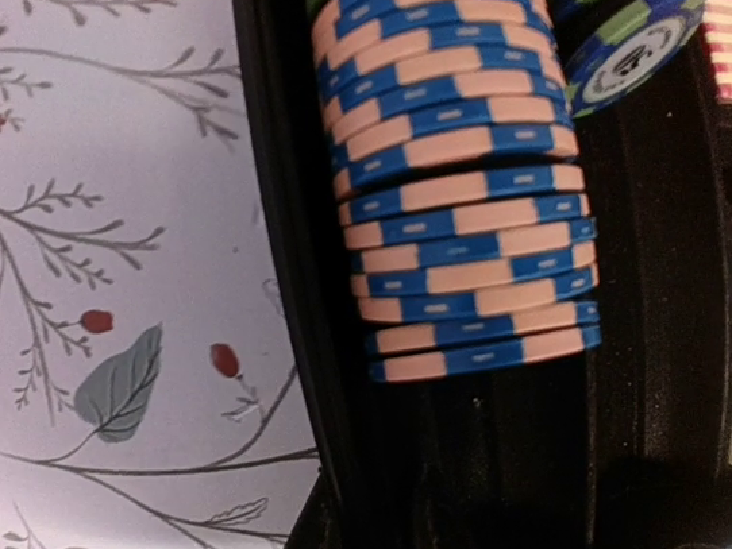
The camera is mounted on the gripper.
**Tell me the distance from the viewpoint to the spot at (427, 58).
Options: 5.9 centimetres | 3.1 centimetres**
5.9 centimetres

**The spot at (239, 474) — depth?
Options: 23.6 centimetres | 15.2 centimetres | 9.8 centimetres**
9.8 centimetres

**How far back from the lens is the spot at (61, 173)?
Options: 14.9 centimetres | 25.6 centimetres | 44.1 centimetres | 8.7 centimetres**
8.7 centimetres

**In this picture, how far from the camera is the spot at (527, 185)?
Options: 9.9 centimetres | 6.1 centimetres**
6.1 centimetres

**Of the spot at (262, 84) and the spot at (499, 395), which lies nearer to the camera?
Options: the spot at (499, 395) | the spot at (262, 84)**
the spot at (262, 84)

